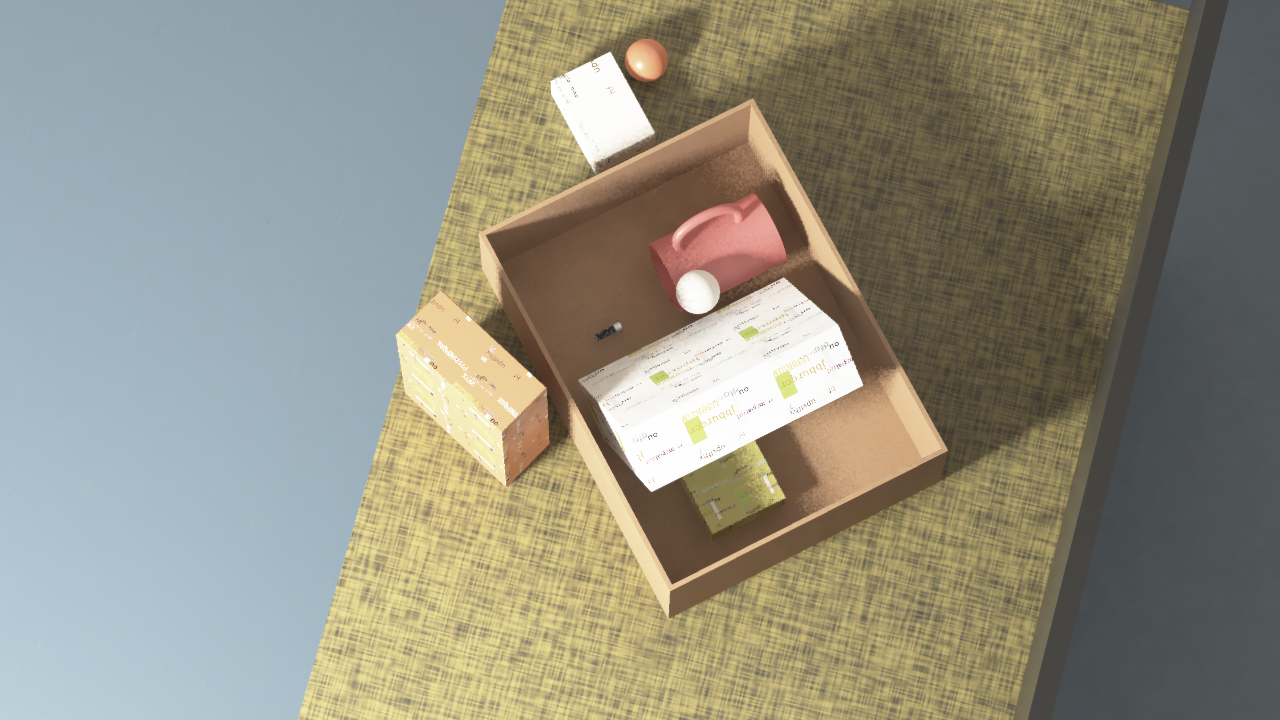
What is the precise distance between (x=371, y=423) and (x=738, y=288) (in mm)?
886

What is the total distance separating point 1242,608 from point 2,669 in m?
1.41

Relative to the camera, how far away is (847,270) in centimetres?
461.5

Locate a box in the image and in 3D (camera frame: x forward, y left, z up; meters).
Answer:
(603, 113), at (4.742, 0.036, 0.245)

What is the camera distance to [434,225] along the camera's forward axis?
5.57m

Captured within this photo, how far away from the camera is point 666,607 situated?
4.61 meters

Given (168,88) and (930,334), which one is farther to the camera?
(168,88)

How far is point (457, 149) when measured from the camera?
18.361 feet

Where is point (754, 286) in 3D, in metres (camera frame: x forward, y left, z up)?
(4.732, -0.113, 0.073)

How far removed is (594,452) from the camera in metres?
4.58

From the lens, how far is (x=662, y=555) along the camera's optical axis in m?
4.66

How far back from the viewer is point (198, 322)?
5.54 meters

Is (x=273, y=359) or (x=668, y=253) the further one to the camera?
(x=273, y=359)

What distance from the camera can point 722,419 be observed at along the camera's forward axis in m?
4.53

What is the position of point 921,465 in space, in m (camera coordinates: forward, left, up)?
(4.569, -0.269, -0.101)

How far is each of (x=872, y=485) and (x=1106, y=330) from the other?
0.33 m

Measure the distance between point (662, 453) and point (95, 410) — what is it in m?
1.18
